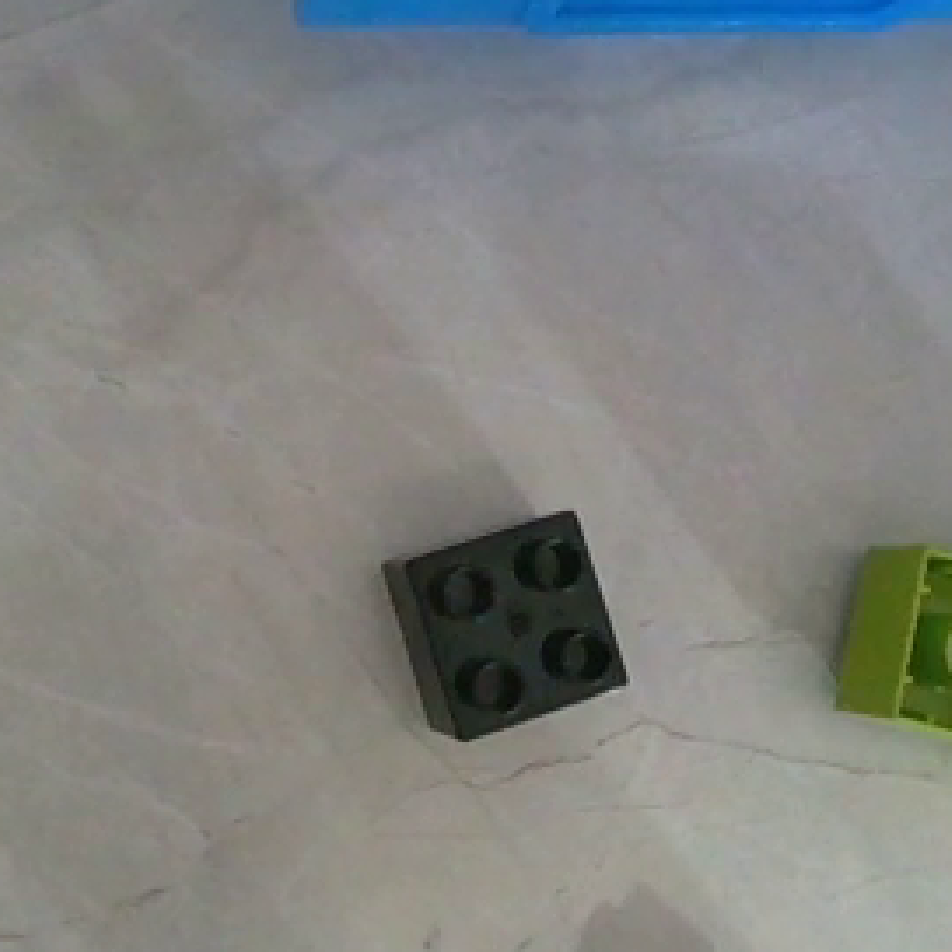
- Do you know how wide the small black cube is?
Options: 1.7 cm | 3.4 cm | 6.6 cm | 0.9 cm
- 3.4 cm
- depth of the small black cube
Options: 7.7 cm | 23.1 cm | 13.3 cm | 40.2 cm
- 23.1 cm
